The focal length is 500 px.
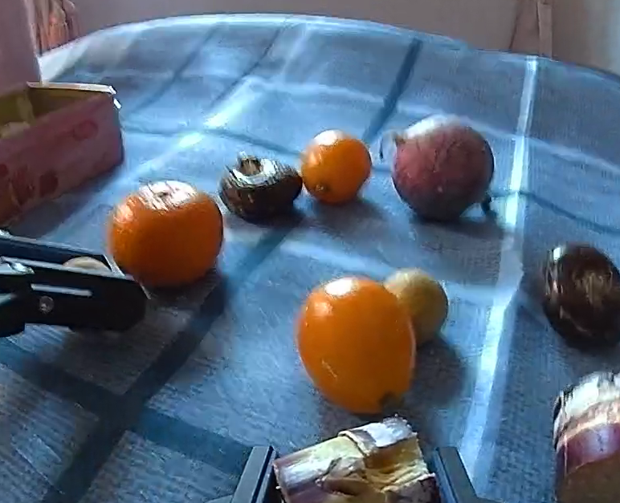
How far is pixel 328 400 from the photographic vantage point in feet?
0.474

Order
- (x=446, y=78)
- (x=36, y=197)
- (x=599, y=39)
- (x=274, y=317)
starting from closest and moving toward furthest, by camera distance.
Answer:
1. (x=274, y=317)
2. (x=36, y=197)
3. (x=446, y=78)
4. (x=599, y=39)

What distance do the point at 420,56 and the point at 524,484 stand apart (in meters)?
0.372

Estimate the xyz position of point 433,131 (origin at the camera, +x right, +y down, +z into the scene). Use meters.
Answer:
(0.057, -0.059, 0.226)

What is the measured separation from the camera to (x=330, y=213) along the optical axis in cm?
24.3

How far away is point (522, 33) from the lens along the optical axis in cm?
205.9

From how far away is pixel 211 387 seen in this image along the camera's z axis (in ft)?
0.489

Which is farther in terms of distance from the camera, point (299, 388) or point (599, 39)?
point (599, 39)

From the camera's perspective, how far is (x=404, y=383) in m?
0.132

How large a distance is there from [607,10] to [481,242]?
2.476 meters

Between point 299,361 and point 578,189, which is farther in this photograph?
point 578,189

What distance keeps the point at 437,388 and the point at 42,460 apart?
0.126 metres

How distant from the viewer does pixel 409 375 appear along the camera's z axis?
134mm

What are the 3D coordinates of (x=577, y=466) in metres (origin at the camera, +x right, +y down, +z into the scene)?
(0.066, 0.052, 0.101)

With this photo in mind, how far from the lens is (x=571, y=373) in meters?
0.154

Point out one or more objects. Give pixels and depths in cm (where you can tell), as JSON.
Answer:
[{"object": "purple passion fruit", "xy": [442, 168], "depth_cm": 21.9}, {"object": "oval orange", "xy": [356, 342], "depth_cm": 13.1}, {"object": "little orange", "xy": [336, 165], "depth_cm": 24.2}, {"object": "small yellowish fruit", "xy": [416, 305]}]

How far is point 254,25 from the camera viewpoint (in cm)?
46.2

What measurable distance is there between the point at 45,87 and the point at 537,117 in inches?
15.16
